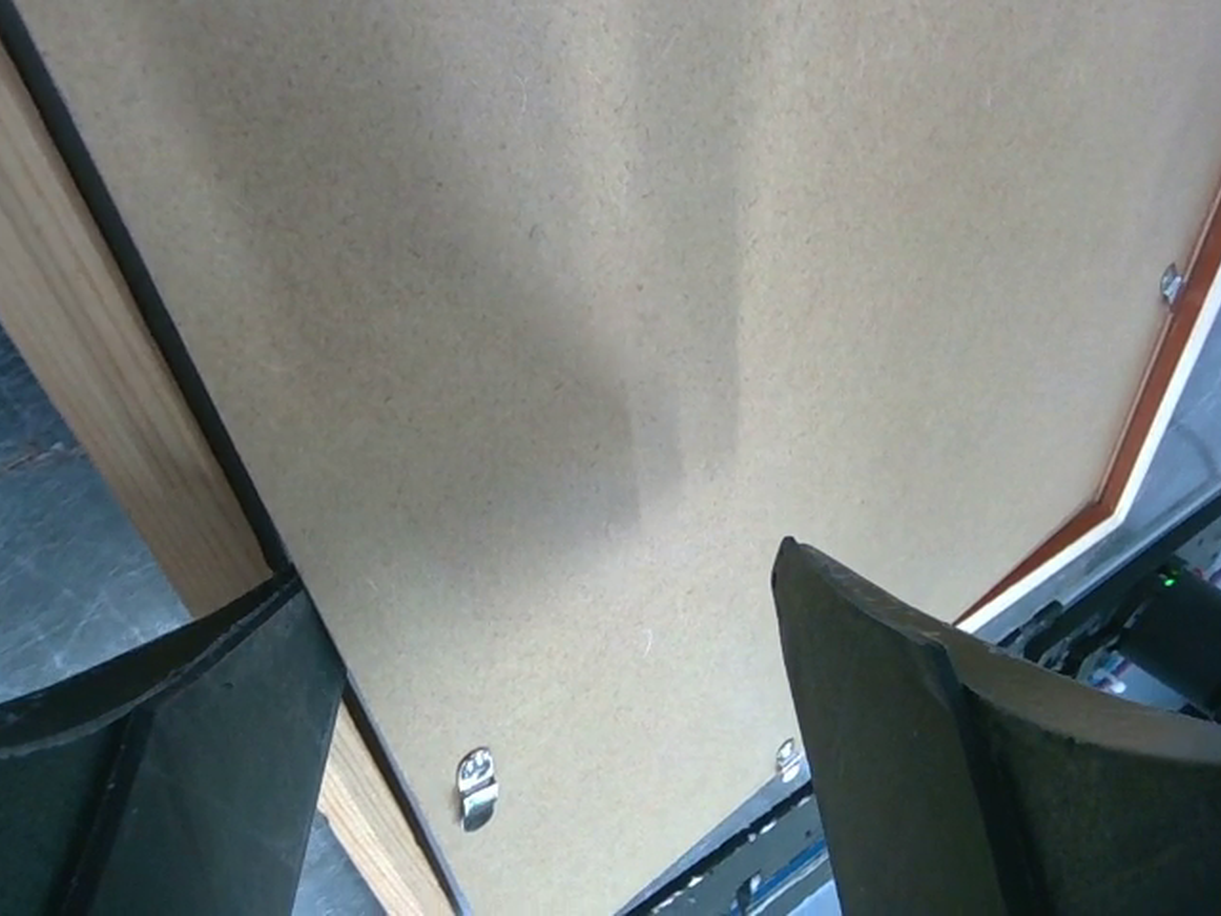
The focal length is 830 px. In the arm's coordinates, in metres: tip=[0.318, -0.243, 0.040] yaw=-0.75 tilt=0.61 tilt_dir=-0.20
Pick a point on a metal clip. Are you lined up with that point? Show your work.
Metal clip: pixel (475, 773)
Going straight down, the gripper lands at: (513, 506)
Error right in the image ~ -0.013 m
Error up in the image ~ -0.077 m
Image right, in the arm's axes = (cos(yaw), sin(yaw)) = (cos(-0.75), sin(-0.75)) = (0.732, -0.682)
Image up, in the arm's axes = (-sin(yaw), cos(yaw)) = (0.682, 0.732)
Move = error right * image right + error up * image up = -0.013 * (0.732, -0.682) + (-0.077) * (0.682, 0.732) = (-0.062, -0.047) m
Target = tip + move = (0.318, -0.243) + (-0.062, -0.047) = (0.256, -0.290) m
Distance to move = sqrt((-0.062)**2 + (-0.047)**2) = 0.078 m
Lined up (within 0.02 m)? 0.078 >= 0.02, so no
